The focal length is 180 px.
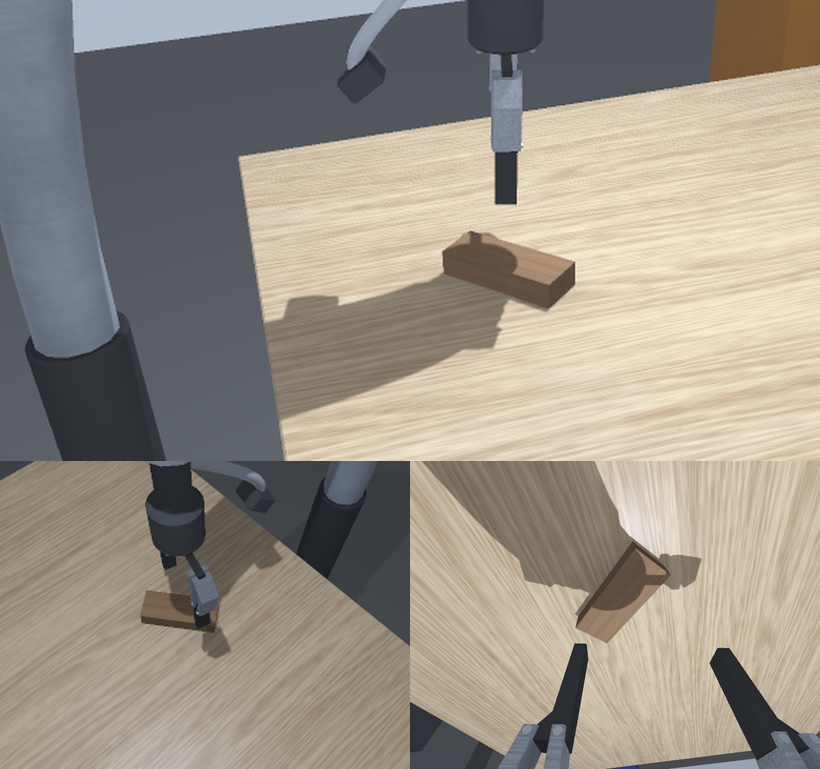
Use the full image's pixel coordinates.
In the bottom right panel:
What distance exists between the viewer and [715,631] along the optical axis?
271mm

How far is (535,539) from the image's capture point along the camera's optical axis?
190 millimetres

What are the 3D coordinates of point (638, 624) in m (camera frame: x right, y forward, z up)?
(0.034, 0.259, -0.013)

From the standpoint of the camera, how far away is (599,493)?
16.9 cm

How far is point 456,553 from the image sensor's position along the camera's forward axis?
0.645 feet

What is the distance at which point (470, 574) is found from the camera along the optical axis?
210mm

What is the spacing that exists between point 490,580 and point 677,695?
14.63 inches

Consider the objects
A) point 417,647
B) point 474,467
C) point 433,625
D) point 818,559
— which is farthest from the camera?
point 417,647

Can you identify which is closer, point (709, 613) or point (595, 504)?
point (595, 504)

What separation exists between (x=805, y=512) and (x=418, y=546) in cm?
39.8

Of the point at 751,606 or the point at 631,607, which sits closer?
the point at 631,607

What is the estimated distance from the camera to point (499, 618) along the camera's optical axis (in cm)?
24.7

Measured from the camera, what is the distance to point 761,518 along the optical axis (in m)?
0.184

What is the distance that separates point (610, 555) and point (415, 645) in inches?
12.65

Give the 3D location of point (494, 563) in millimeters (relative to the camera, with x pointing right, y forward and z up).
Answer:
(-134, 203, 58)

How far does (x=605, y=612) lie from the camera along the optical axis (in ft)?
0.703

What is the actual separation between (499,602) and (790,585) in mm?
370
